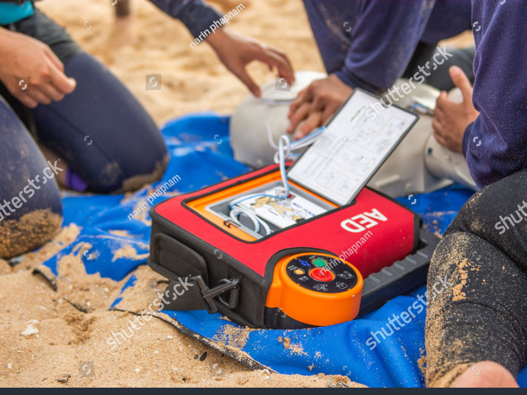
real distance the cpr manikin at pixel (395, 170) to the orange control panel at pixel (316, 289) (inches)	14.6
the aed device at pixel (296, 231) to the instruction card at pixel (352, 148) dist (inches)	7.4
shallower of the aed device at pixel (296, 231) and the cpr manikin at pixel (395, 170)	aed device
sensor-to-point at (71, 135) distance (inches)	47.2
the orange control panel at pixel (316, 289) depth from viewpoint (inches)	31.3
